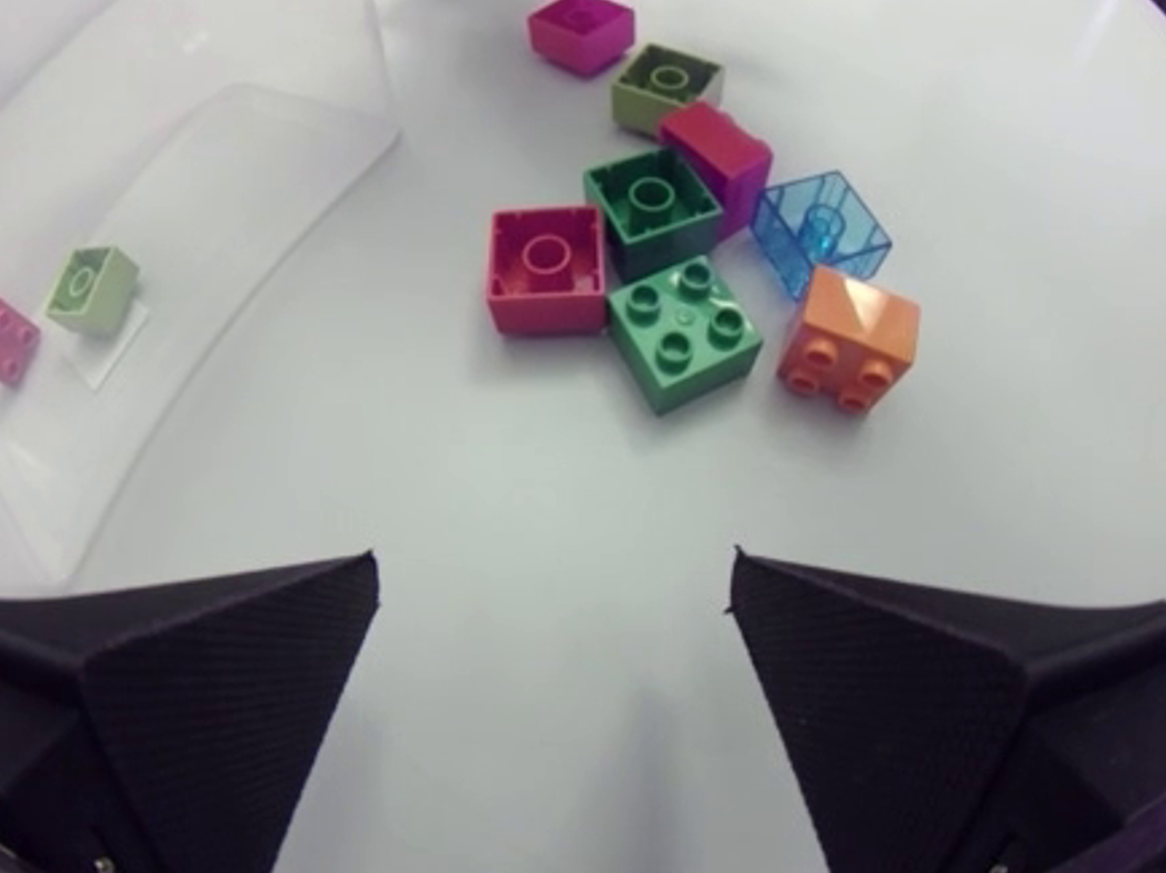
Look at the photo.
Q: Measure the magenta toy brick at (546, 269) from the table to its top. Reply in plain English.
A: I'd say 0.9 in.
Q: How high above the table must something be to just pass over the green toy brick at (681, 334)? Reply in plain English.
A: It reaches 0.9 in.
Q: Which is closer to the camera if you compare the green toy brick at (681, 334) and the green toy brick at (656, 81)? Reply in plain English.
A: The green toy brick at (681, 334) is in front.
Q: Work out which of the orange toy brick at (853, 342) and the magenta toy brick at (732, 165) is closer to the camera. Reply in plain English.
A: The orange toy brick is the nearer one.
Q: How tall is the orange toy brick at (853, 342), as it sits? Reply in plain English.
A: Its top is 1.2 in up.
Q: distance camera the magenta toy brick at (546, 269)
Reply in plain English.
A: That's 6.5 in.
